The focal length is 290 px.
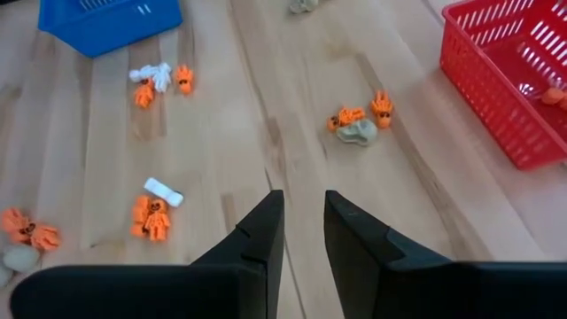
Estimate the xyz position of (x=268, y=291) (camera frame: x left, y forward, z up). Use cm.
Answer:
(0.3, 6.5, -3.0)

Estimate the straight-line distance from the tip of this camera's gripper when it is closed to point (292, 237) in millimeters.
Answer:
128

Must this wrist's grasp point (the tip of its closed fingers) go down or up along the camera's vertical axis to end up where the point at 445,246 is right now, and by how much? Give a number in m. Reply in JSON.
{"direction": "down", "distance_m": 0.046}

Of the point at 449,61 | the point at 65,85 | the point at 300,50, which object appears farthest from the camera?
the point at 65,85

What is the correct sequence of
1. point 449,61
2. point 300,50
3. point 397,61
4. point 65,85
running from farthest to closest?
point 65,85
point 300,50
point 397,61
point 449,61

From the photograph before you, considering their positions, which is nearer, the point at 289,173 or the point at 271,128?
the point at 289,173

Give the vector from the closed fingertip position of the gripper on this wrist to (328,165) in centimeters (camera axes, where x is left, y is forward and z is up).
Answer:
(-2.9, 14.3, 1.3)

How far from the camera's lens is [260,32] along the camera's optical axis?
13.35 inches

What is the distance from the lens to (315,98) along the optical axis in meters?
0.286

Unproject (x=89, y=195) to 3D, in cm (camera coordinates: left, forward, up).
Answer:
(18.2, 27.2, -3.5)

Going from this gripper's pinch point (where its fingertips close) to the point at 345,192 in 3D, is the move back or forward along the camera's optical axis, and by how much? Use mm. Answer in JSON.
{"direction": "forward", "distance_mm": 131}

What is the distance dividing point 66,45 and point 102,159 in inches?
8.02

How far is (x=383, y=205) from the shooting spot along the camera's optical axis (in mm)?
231

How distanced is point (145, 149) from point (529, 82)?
14.33 inches

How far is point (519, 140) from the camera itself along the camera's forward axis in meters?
0.213

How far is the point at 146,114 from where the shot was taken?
30.6cm

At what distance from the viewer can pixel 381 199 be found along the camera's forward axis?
0.233 meters

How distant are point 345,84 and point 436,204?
0.139 meters

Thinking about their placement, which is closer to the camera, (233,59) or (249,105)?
(249,105)

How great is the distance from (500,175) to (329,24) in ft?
0.748

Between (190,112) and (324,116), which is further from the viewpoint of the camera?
(190,112)

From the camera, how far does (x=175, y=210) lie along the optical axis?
9.95 inches

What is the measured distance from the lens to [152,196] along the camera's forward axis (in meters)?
0.260

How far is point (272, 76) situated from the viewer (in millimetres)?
306

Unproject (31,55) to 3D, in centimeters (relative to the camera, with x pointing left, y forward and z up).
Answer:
(33.1, 37.9, 13.6)

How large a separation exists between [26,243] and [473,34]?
0.443 m

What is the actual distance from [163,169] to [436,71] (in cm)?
27.9
